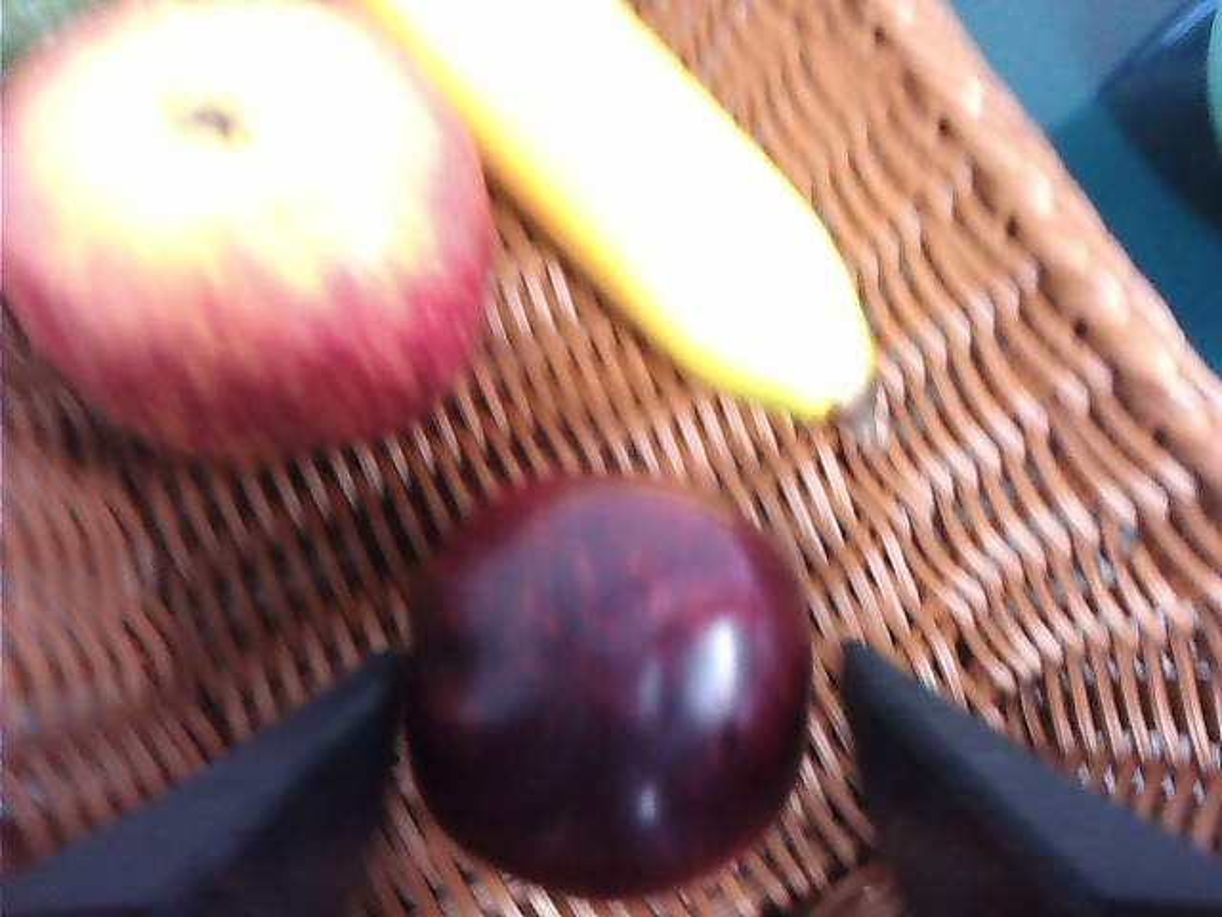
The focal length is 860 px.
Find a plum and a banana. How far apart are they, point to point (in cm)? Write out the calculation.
Plum: pixel (608, 684), depth ~ 9.9 cm
Banana: pixel (650, 213), depth ~ 14.8 cm
Difference in the image plane ~ 6.8 cm
Depth difference = 14.8 - 9.9 = 4.9 cm
Straight-line distance = sqrt(difference in the image plane**2 + depth difference**2) = sqrt(6.8**2 + 4.9**2) = 8.4 cm
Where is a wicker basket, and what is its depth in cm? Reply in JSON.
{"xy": [1032, 497], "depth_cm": 15.1}
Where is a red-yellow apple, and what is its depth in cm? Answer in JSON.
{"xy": [239, 213], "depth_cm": 11.0}
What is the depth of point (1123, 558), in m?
0.142
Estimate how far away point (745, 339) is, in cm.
14.7
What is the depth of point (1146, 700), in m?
0.144
